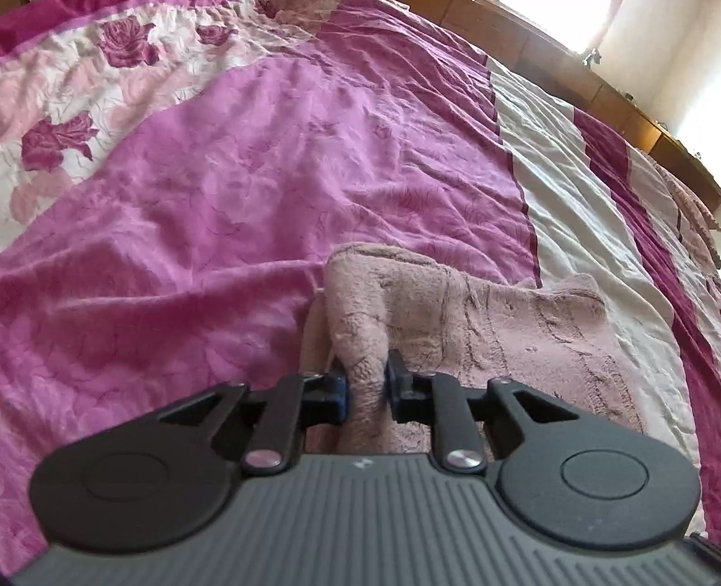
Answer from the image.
Prompt: How far is the spot at pixel column 314, row 169 from the pink fleece garment located at column 452, row 315? Reply in plain English.
Response: Looks like 16.0 centimetres.

Prompt: If you stretched a string from the spot at pixel column 113, row 67 straight to the spot at pixel column 338, row 135, how long would it be? Reply in plain English.
Response: Roughly 31.9 centimetres.

Prompt: Who is nearer to the camera, the pink fleece garment located at column 452, row 315 or the spot at pixel column 338, row 135? Reply in plain English.
Response: the pink fleece garment located at column 452, row 315

Prompt: Depth-wise, how much farther is the spot at pixel column 187, row 151 than the spot at pixel column 618, row 378? Reply in plain English.
Response: By about 8.3 centimetres.

Prompt: Give me the depth of the spot at pixel column 113, row 67. Reply in plain English.
Response: 27.4 centimetres, roughly.

Prompt: Depth reading at the spot at pixel column 304, row 529? Reply in plain English.
Response: Roughly 4.4 centimetres.

Prompt: Can you tell how far the spot at pixel column 278, row 129 is from the camera? Reply in plain English.
Response: Its depth is about 29.7 centimetres.

